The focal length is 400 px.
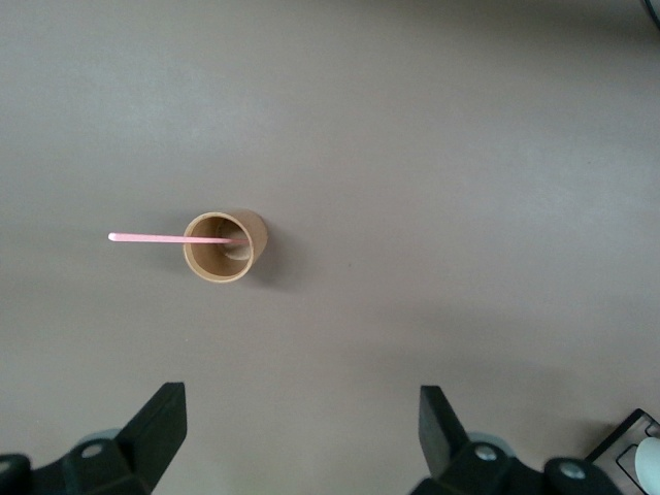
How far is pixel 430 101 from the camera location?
55.4 centimetres

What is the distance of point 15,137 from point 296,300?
0.45 m

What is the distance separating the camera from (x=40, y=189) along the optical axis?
55.5 centimetres

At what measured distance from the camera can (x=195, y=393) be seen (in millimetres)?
608

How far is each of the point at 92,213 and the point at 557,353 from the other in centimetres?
72.5

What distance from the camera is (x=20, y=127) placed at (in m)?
0.54

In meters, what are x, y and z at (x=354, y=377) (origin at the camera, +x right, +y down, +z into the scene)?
(0.033, 0.198, 0.612)

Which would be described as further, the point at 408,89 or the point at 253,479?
the point at 253,479

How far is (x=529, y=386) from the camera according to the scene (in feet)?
2.05

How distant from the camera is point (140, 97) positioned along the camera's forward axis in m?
0.54

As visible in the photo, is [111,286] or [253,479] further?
[253,479]

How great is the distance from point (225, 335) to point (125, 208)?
0.23 meters

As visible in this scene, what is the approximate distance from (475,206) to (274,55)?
35.2cm

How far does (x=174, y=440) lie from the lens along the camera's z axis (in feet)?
0.46

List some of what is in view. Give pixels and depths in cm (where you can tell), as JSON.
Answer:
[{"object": "chopstick", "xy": [167, 238], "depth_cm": 41.8}, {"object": "tan cup", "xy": [224, 246]}]

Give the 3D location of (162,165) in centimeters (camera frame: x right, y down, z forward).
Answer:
(-23.8, -11.7, 55.5)

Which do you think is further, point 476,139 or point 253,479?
point 253,479

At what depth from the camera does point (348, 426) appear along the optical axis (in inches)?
24.58
